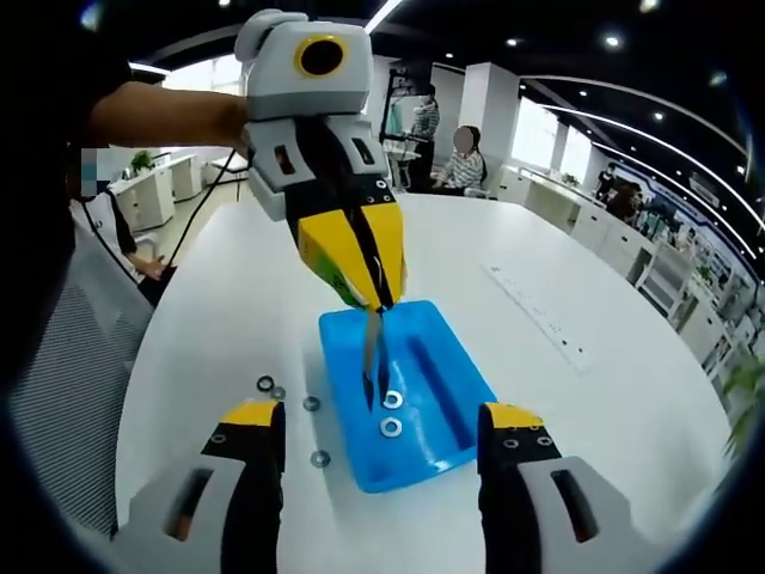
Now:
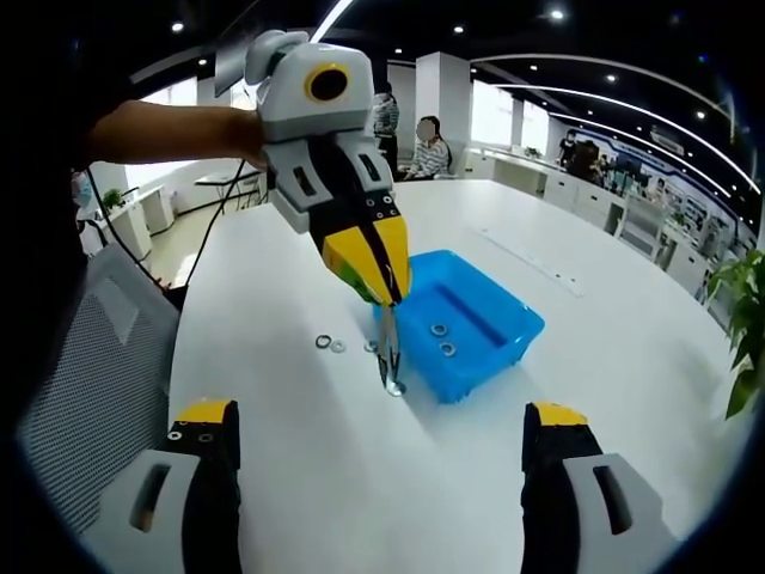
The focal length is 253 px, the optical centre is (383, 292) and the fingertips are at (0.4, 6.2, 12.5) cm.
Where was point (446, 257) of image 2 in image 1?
[426, 311]
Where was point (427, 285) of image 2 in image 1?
[399, 337]
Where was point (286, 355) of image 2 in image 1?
[235, 385]
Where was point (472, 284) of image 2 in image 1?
[447, 349]
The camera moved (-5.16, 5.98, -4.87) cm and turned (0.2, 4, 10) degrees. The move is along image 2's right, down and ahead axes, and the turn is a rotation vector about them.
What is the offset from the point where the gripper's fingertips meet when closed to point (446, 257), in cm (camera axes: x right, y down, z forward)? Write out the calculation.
Match in image 1: (426, 311)
Lens distortion: small
Corrected for the turn = (426, 311) rotated by (-0.2, -4, -10) degrees = (411, 306)
Parallax in y = 306 − 257 = 49 px
Pixels from centre = 306 − 292 = 14 px
Depth = (focal length × move down − pixels from centre × move ahead) ÷ parallax = (253 × 5.98 − 14 × (-4.87)) ÷ 49 = (1512.94 − (-68.18)) ÷ 49 = 1581.12 ÷ 49 = 32.3 cm
Right of the camera ≈ 8.2 cm
Down from the camera ≈ -4.6 cm
From the fingertips = (right, down, depth) − fingertips = (8.2, -4.6, 32.3) − (0.4, 6.2, 12.5) = (7.8, -10.8, 19.8) cm
Between the fingers? no
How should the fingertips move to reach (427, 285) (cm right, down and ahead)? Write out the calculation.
Match in image 1: (399, 337)
Lens distortion: small
Corrected for the turn = (399, 337) rotated by (-0.2, -4, -10) degrees = (389, 336)
Parallax in y = 336 − 285 = 51 px
Pixels from centre = 336 − 292 = 44 px
Depth = (focal length × move down − pixels from centre × move ahead) ÷ parallax = (253 × 5.98 − 44 × (-4.87)) ÷ 51 = (1512.94 − (-214.28)) ÷ 51 = 1727.22 ÷ 51 = 33.9 cm
Right of the camera = (x − centre x) × depth ÷ focal length = (427 − 383) × 33.9 ÷ 253 = 5.9 cm
Down from the camera = (y − centre y) × depth ÷ focal length = (285 − 292) × 33.9 ÷ 253 = -0.9 cm
From the fingertips = (right, down, depth) − fingertips = (5.9, -0.9, 33.9) − (0.4, 6.2, 12.5) = (5.5, -7.1, 21.4) cm
Between the fingers? no
